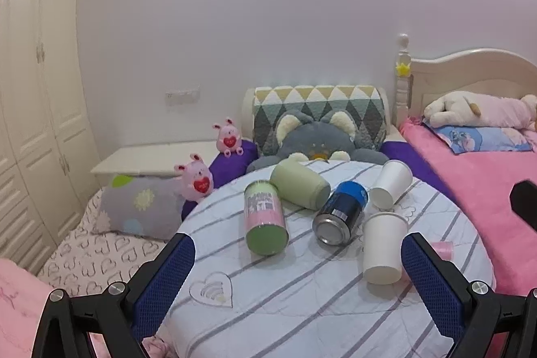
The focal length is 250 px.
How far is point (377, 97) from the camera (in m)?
1.230
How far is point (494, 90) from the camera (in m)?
1.197
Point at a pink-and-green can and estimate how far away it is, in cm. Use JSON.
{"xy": [264, 221], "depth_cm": 36.1}
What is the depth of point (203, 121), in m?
1.475
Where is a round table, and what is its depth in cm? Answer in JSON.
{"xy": [301, 322], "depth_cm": 26.6}
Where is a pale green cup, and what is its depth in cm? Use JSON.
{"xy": [299, 185], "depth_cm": 47.2}
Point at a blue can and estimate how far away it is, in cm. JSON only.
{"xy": [340, 216], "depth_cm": 37.3}
